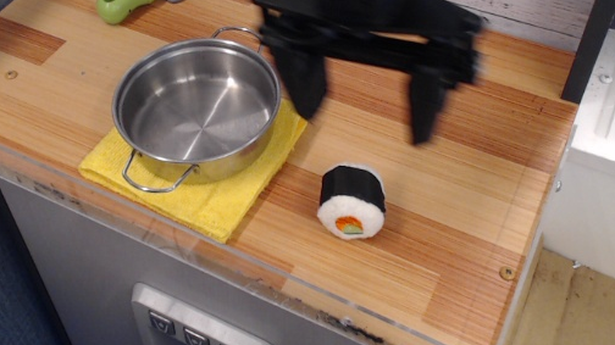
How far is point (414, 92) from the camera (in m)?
0.314
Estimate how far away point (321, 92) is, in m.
0.370
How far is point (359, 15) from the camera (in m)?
0.303
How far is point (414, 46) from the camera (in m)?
0.318
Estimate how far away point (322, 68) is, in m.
0.365
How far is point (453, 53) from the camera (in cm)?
31.1
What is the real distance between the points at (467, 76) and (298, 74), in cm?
7.6
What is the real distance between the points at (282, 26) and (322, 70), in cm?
4.1
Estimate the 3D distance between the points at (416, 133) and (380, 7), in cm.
6.7
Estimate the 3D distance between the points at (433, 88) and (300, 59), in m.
0.063
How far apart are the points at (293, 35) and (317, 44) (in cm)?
1.2
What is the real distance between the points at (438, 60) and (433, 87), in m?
0.012
